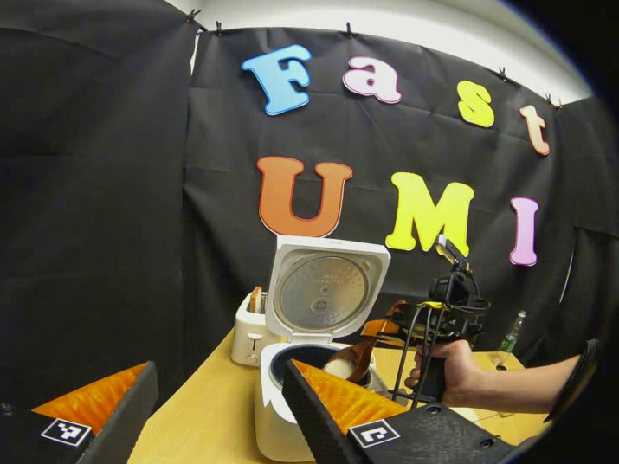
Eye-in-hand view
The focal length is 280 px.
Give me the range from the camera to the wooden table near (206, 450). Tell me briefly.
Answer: It's roughly 283 millimetres from the lens.
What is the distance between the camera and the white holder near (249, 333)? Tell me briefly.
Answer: Roughly 584 millimetres from the viewpoint.
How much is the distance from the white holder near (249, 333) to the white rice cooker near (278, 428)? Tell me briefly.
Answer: Looks like 332 millimetres.
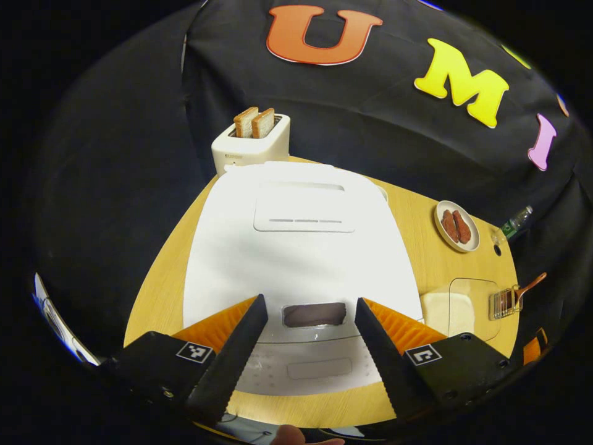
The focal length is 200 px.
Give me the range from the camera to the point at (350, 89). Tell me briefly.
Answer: It's roughly 418 millimetres from the lens.
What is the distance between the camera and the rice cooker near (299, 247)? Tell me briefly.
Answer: Roughly 180 millimetres from the viewpoint.
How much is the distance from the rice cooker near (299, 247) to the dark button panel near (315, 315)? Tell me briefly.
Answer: Looks like 71 millimetres.
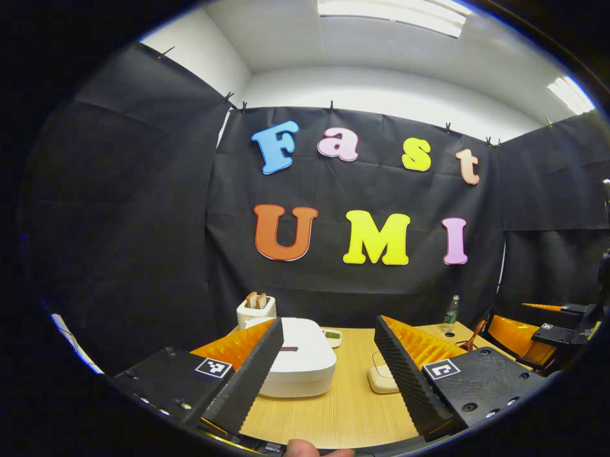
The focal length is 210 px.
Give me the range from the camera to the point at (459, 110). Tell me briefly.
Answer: It's roughly 919 millimetres from the lens.
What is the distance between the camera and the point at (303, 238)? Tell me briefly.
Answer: Roughly 979 millimetres from the viewpoint.
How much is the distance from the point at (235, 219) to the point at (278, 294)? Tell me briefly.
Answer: Looks like 469 millimetres.
